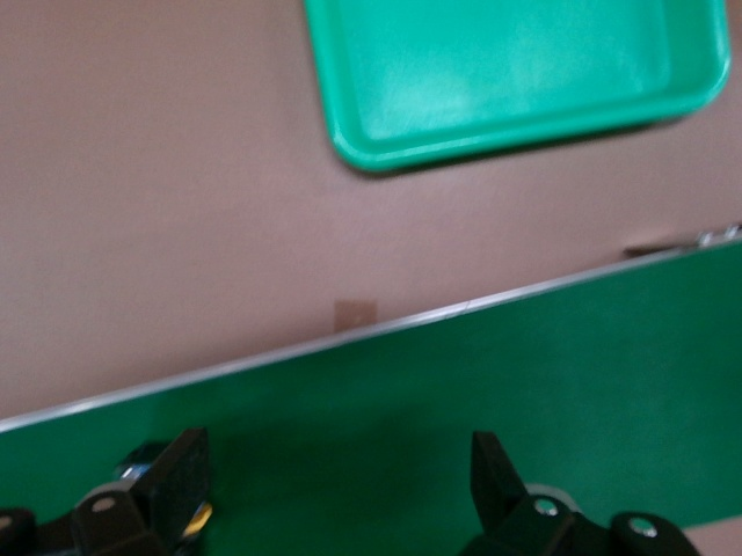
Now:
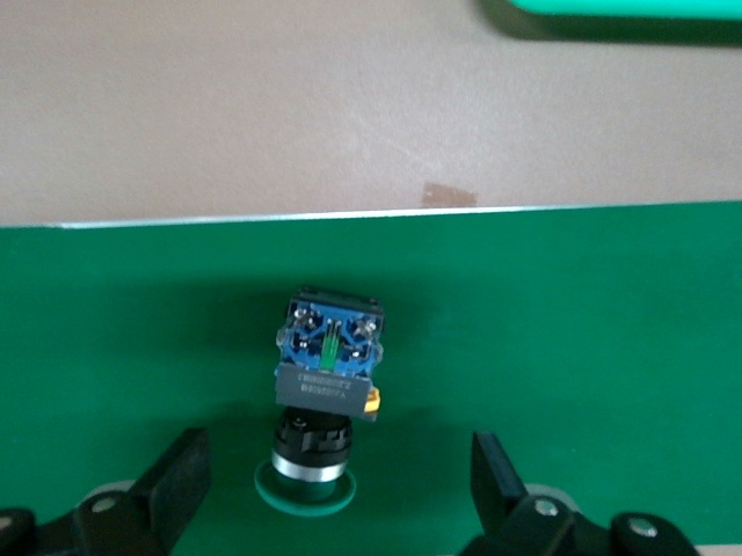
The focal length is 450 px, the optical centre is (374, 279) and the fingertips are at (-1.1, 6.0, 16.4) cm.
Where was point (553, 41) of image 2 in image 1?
[404, 175]
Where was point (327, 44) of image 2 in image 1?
[234, 216]
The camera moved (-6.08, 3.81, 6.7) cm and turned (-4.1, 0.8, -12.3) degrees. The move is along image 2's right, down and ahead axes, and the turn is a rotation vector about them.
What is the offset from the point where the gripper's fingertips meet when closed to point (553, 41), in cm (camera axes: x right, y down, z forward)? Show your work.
In image 1: (404, 175)
Lens distortion: small
Without the rotation = (404, 175) rotated by (4.1, -0.8, 12.3) degrees = (424, 149)
Shift in x = 424 − 553 = -129 px
Pixels from centre = 424 − 374 = 50 px
Depth = (focal length × move right − pixels from centre × move ahead) / shift = (450 × (-6.08) − 50 × 6.7) / (-129) = (-2736 − 335) / (-129) = -3071 / (-129) = 23.8 cm
Right of the camera ≈ 9.6 cm
Down from the camera ≈ -12.8 cm
From the fingertips = (right, down, depth) − fingertips = (9.6, -12.8, 23.8) − (-1.1, 6.0, 16.4) = (10.7, -18.8, 7.4) cm
Between the fingers? no
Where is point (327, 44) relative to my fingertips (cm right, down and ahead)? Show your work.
In image 1: (234, 216)
Lens distortion: small
Without the rotation = (234, 216) rotated by (4.1, -0.8, 12.3) degrees = (245, 153)
Shift in y = 153 − 44 = 109 px
Pixels from centre = 153 − 279 = -126 px
Depth = (focal length × move down − pixels from centre × move ahead) / shift = (450 × 3.81 − (-126) × 6.7) / 109 = (1714.5 − (-844.2)) / 109 = 2558.7 / 109 = 23.5 cm
Right of the camera ≈ -2.4 cm
Down from the camera ≈ -12.5 cm
From the fingertips = (right, down, depth) − fingertips = (-2.4, -12.5, 23.5) − (-1.1, 6.0, 16.4) = (-1.3, -18.5, 7.1) cm
Between the fingers? no
